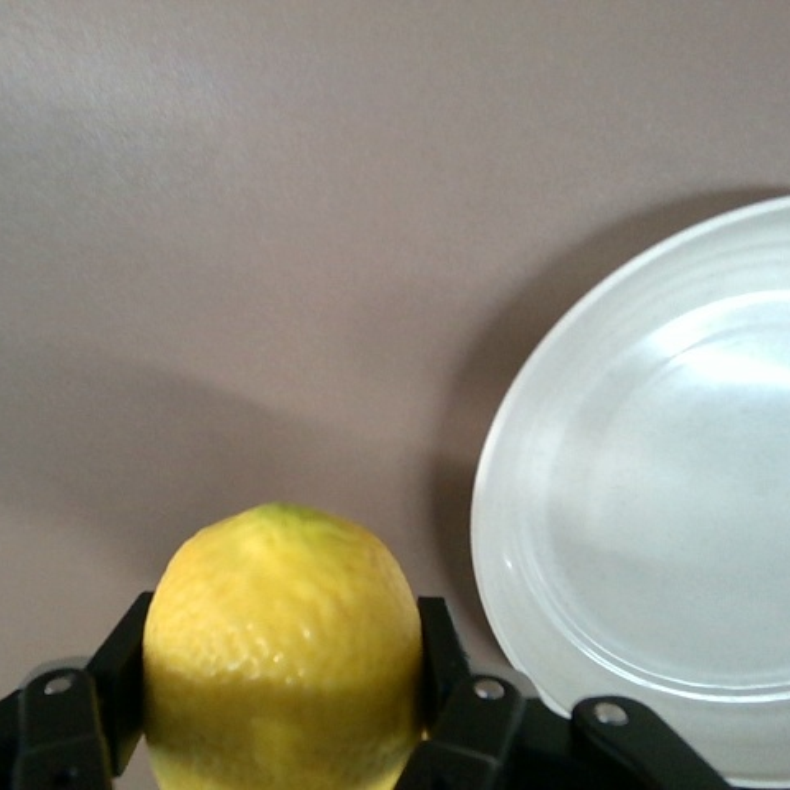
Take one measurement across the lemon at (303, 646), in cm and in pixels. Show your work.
Real size ≈ 5.7 cm
Opposite edges: (144, 646), (420, 646)
Size in pixels = 420 - 144 = 276 px
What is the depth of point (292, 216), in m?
0.21
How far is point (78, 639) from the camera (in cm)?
26.0
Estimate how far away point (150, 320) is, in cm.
22.3
